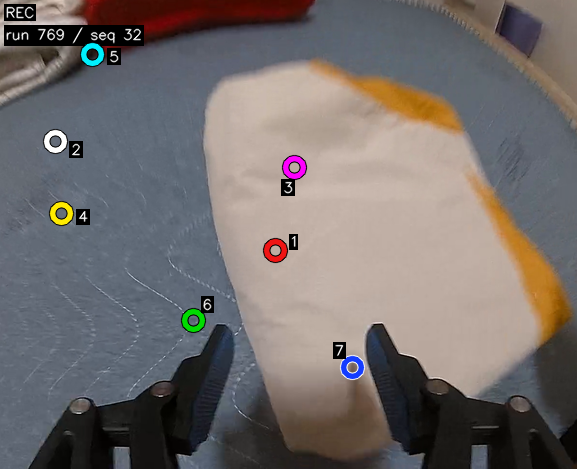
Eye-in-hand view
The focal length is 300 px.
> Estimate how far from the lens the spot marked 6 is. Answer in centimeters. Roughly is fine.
approx. 26 cm
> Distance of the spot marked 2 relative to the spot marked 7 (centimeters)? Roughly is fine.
approx. 58 cm
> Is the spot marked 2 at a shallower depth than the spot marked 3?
no
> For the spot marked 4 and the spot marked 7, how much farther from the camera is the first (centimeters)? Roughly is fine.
approx. 14 cm
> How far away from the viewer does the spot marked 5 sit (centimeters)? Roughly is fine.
approx. 59 cm
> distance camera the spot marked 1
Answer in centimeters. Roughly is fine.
approx. 22 cm
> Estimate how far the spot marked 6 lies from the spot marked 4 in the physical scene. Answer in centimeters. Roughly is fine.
approx. 26 cm
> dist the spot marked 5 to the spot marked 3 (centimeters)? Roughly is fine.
approx. 80 cm
